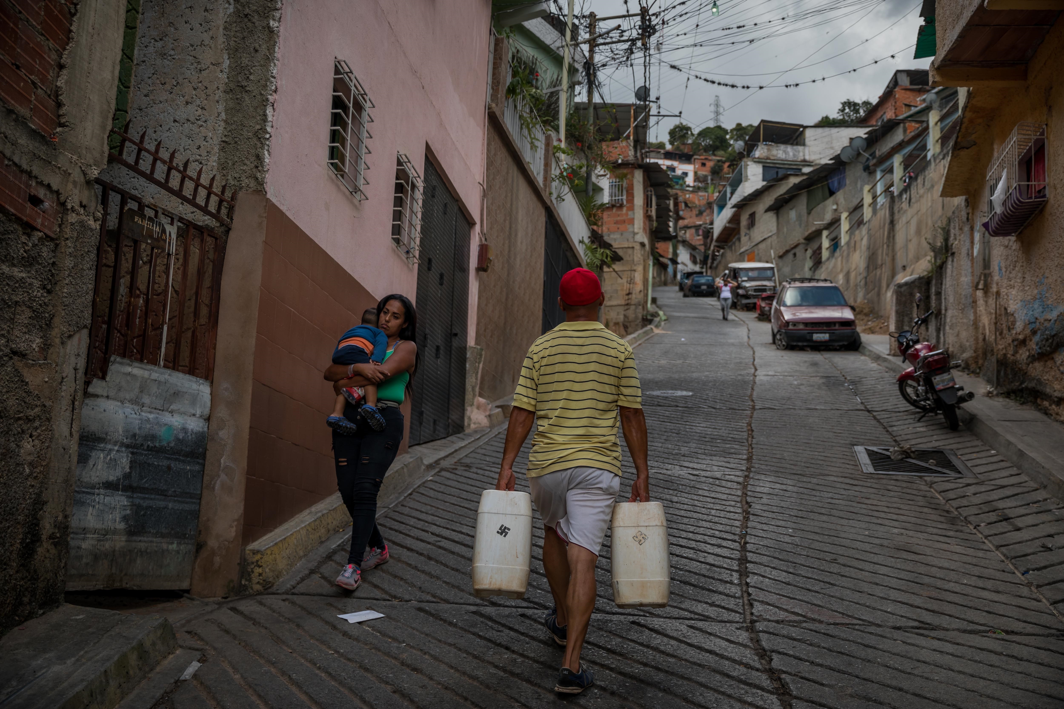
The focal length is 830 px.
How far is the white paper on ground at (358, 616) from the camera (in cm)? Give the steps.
Edge pixels: (337, 616), (384, 615)
Actual span ~ 23.9 cm
Span in pixels = sqrt((384 - 337)**2 + (616 - 615)**2) = 47 px
Distance from the camera = focal length * actual span / span in pixels = 830 * 23.9 / 47 = 422.1 cm
